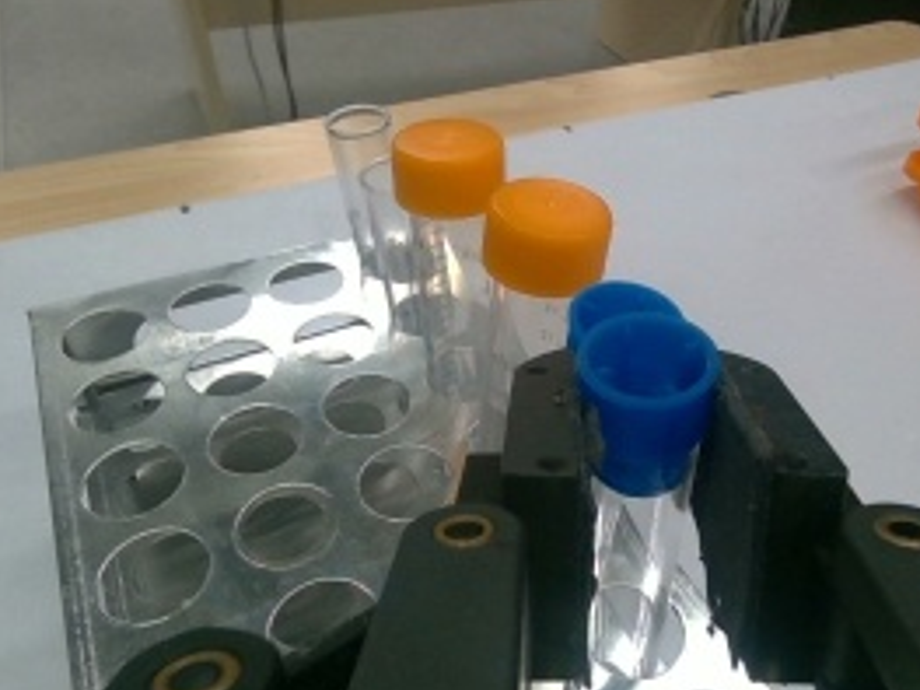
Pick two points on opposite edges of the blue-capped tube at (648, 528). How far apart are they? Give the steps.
Actual size ≈ 5.4 cm
Endpoints: (648, 313), (648, 674)
Apparent size = 674 − 313 = 361 px
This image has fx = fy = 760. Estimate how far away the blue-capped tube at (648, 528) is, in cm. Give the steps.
Distance from the camera = focal length × actual size / apparent size = 760 × 5.4 / 361 = 11.4 cm
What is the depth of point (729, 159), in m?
0.41
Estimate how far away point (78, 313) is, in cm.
17.8
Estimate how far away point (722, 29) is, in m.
1.76
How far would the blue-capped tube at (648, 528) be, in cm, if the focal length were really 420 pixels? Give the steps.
Distance from the camera = focal length × actual size / apparent size = 420 × 5.4 / 361 = 6.3 cm
